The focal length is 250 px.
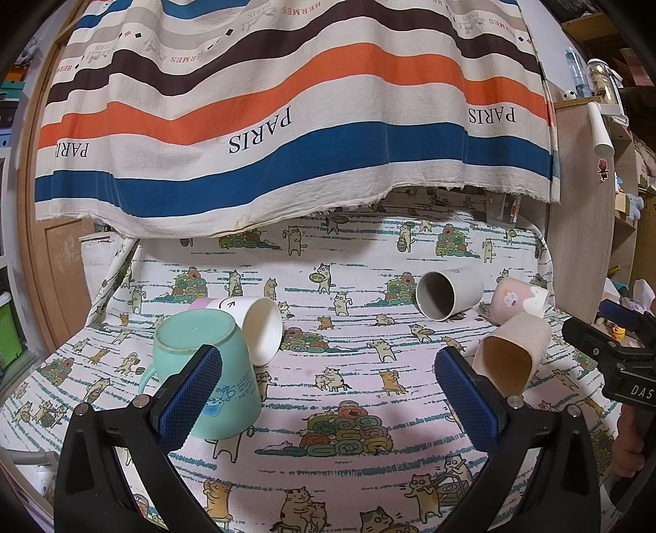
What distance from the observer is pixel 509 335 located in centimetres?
19.5

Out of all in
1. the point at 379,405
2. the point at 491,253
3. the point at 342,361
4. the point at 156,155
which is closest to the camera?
the point at 379,405

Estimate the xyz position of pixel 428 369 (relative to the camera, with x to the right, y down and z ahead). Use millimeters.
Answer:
(119, 112, 262)

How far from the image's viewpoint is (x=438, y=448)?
0.510 feet

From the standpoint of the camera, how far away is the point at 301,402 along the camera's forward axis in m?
0.22

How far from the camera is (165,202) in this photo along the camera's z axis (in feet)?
1.07

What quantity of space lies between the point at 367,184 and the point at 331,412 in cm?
27.3

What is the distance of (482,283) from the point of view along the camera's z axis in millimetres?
394

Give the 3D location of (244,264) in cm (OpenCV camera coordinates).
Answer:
(-14.2, -1.6, 42.2)

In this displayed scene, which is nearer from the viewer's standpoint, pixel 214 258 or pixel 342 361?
pixel 342 361

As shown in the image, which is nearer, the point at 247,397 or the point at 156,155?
the point at 247,397

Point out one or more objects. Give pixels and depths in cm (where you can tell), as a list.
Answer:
- mint mug (233,372): 16.8 cm
- beige cup (513,353)
- striped cloth (287,123): 31.0 cm
- cat-print bench (340,287): 44.0 cm

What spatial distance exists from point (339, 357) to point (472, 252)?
13.82 inches

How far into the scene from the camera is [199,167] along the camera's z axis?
0.35 m

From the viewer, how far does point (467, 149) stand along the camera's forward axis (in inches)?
16.42

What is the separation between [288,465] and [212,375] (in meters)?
0.11

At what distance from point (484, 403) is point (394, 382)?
0.20 meters

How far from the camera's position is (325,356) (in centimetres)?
29.6
